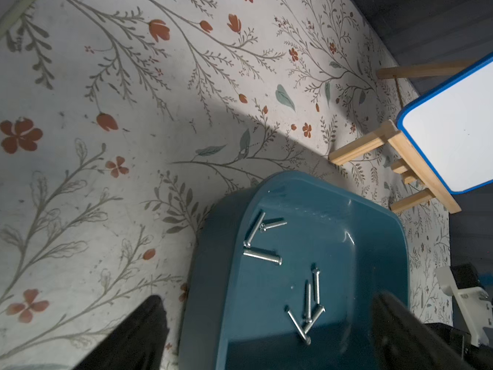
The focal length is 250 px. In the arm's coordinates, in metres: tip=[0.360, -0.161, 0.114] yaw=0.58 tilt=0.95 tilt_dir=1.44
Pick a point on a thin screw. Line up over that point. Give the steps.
Thin screw: pixel (307, 338)
Spot straight below the gripper: (218, 288)
Gap right in the image ~ 0.134 m
Gap up in the image ~ -0.073 m
Image right, in the arm's axes = (cos(yaw), sin(yaw)) = (cos(0.58), sin(0.58)) = (0.836, 0.548)
Image up, in the arm's axes = (-sin(yaw), cos(yaw)) = (-0.548, 0.836)
Move = gap right * image right + gap up * image up = 0.134 * (0.836, 0.548) + (-0.073) * (-0.548, 0.836) = (0.152, 0.012) m
Target = tip + move = (0.360, -0.161) + (0.152, 0.012) = (0.512, -0.149) m
Length of the move = sqrt(0.152**2 + 0.012**2) = 0.152 m
Already lined up (within 0.02 m)? 0.152 >= 0.02, so no
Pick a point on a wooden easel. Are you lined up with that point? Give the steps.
Wooden easel: pixel (412, 167)
Spot straight below the gripper: (218, 288)
Gap right in the image ~ 0.230 m
Gap up in the image ~ 0.081 m
Image right, in the arm's axes = (cos(yaw), sin(yaw)) = (cos(0.58), sin(0.58)) = (0.836, 0.548)
Image up, in the arm's axes = (-sin(yaw), cos(yaw)) = (-0.548, 0.836)
Move = gap right * image right + gap up * image up = 0.230 * (0.836, 0.548) + 0.081 * (-0.548, 0.836) = (0.148, 0.194) m
Target = tip + move = (0.360, -0.161) + (0.148, 0.194) = (0.508, 0.033) m
Length of the move = sqrt(0.148**2 + 0.194**2) = 0.244 m
Lined up (within 0.02 m)? 0.244 >= 0.02, so no
